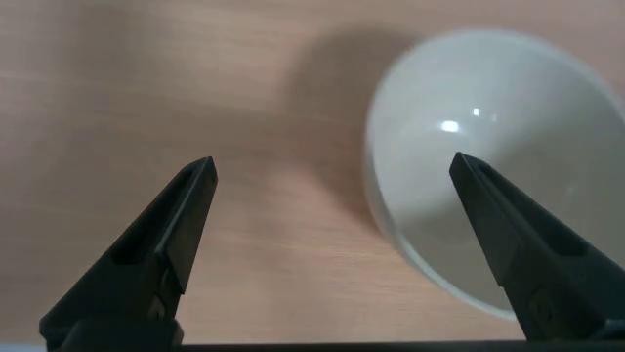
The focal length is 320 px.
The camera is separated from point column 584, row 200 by 0.157 metres.
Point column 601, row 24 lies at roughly 0.254 metres from the camera.
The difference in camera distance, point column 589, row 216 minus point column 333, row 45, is -0.045 metres.
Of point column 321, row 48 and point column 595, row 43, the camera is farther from point column 595, row 43.
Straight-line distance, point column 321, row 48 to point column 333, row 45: 0.008 metres.
